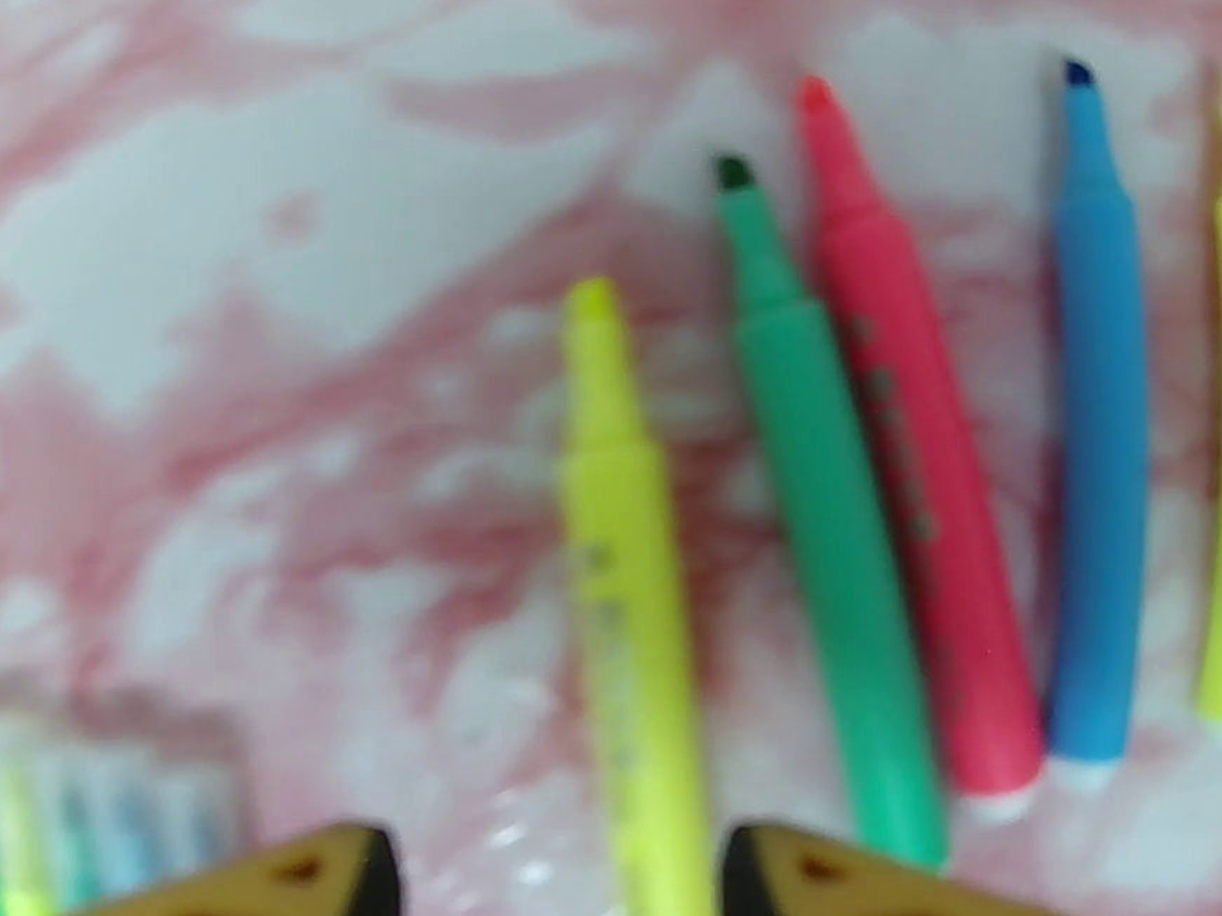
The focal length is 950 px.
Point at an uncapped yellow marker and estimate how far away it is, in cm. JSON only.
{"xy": [625, 634], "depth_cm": 13.3}
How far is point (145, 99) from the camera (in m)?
0.16
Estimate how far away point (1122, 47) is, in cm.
14.1
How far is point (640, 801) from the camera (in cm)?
13.1
